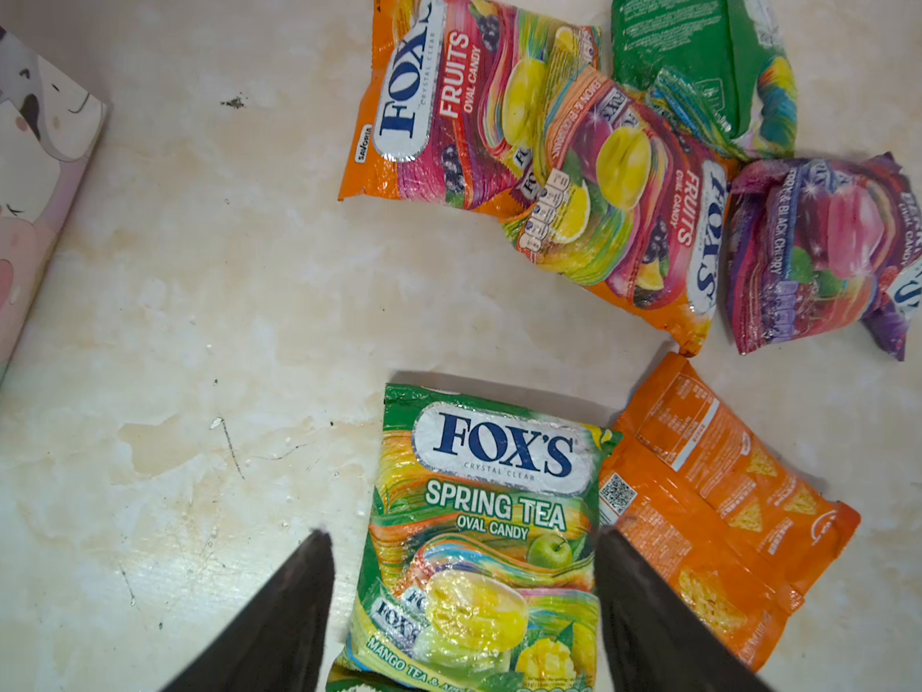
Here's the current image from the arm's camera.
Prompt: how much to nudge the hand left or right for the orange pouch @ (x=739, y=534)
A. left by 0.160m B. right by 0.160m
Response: B

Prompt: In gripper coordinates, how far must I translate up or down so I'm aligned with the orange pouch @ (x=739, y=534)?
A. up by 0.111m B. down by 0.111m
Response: B

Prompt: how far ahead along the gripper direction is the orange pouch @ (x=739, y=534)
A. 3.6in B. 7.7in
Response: A

